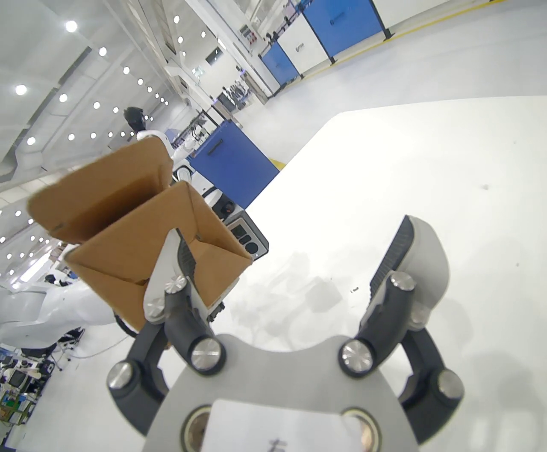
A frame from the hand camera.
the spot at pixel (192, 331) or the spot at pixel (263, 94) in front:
The spot at pixel (192, 331).
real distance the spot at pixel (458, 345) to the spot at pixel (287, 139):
309.5 cm.
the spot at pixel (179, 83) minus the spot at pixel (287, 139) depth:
275.4 cm.
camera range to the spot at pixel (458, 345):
17.8 cm.
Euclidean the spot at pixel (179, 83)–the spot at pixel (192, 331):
745.1 cm.
